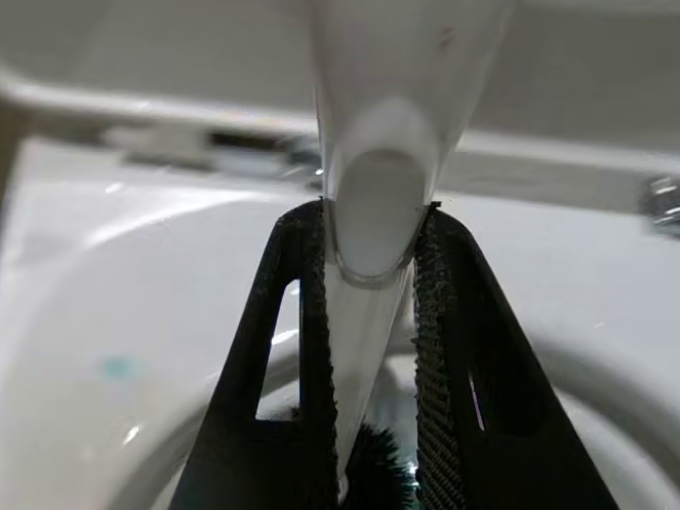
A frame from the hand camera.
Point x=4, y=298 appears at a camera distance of 0.257 m.
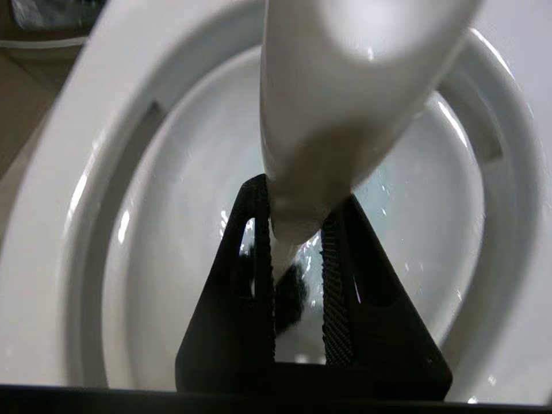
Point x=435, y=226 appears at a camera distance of 0.333 m.
